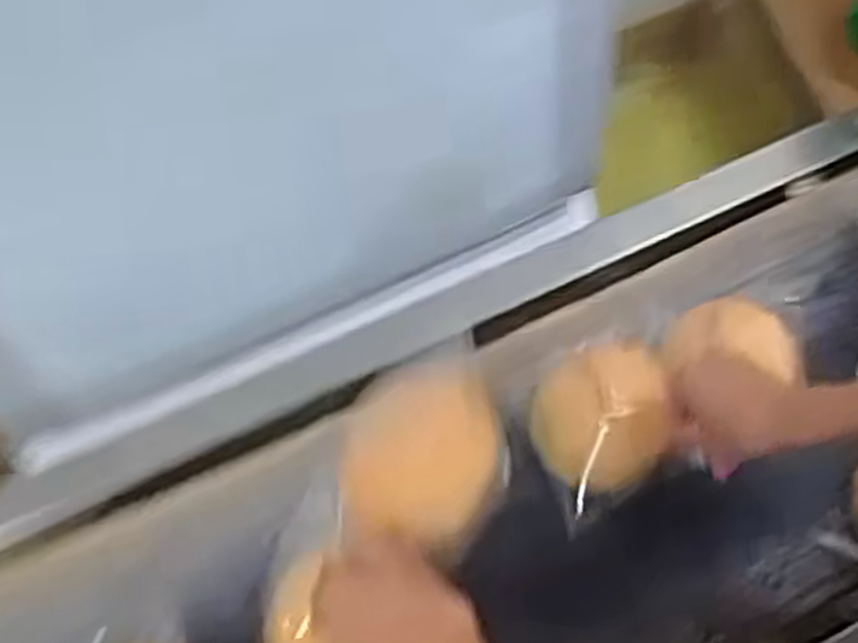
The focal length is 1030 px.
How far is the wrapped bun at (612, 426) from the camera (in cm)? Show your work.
Edges: (605, 341), (604, 493)
Actual span ≈ 10.6 cm
Span in pixels = √((605 − 604)² + (493 − 341)²) = 152 px
Depth = focal length × actual span / span in pixels = 1030 × 10.6 / 152 = 71.8 cm
